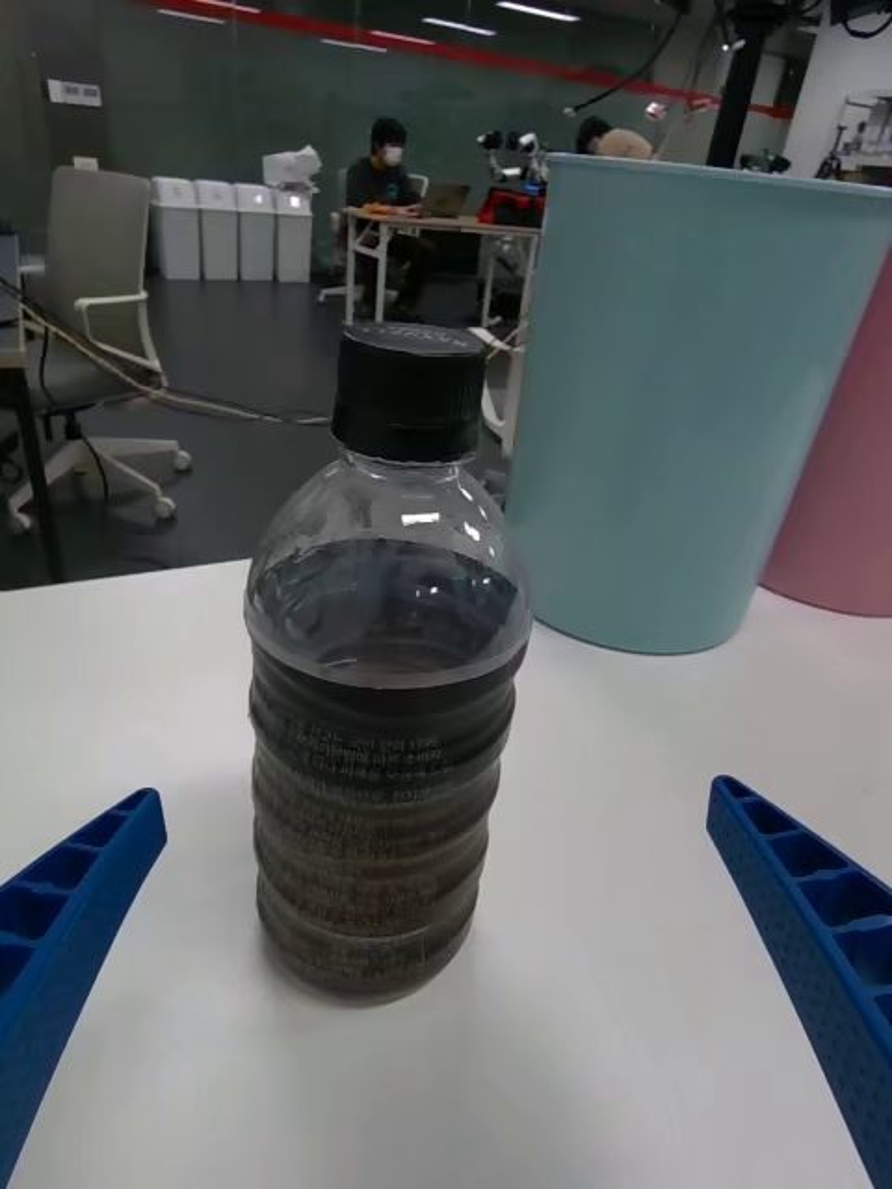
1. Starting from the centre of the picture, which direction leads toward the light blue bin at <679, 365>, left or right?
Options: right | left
right
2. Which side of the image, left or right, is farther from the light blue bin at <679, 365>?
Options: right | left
left
